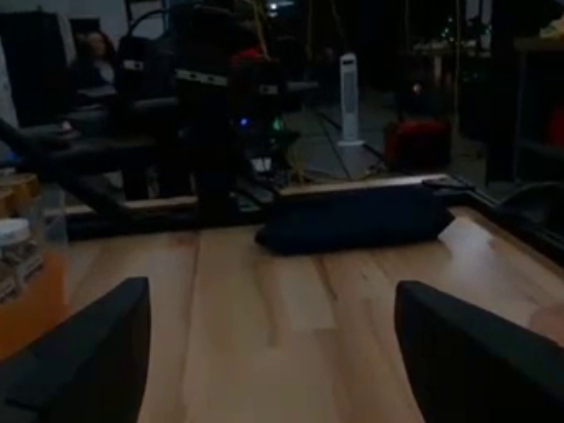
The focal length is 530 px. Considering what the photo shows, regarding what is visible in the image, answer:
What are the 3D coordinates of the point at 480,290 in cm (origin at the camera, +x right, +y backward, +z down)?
(19.2, -54.4, 7.7)

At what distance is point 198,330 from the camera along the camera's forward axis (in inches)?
19.46

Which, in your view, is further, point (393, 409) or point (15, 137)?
point (15, 137)

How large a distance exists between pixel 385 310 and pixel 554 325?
5.42 inches

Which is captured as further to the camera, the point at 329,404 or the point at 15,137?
the point at 15,137

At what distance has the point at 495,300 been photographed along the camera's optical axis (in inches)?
20.62

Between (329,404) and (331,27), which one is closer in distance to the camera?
(329,404)

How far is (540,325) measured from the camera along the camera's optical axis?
45.3 centimetres

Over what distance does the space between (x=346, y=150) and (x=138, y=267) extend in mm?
4464

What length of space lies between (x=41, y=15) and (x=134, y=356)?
210.32 inches

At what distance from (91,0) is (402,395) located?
5195 millimetres

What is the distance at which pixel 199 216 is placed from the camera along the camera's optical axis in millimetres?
775

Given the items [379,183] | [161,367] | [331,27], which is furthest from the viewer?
[331,27]

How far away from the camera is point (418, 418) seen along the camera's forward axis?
368 mm

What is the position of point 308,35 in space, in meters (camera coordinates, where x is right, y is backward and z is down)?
(0.245, -5.305, -1.733)

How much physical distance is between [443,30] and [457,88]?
0.622 m

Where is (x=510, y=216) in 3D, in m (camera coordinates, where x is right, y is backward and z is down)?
(0.284, -0.700, 0.006)

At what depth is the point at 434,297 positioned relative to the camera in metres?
0.099

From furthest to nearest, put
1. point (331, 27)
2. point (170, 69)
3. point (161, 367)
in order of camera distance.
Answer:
point (331, 27)
point (170, 69)
point (161, 367)

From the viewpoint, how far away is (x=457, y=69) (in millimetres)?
4737

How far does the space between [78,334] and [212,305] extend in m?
0.468

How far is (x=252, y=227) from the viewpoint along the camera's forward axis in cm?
75.9

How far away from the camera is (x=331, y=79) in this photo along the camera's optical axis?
5406 mm
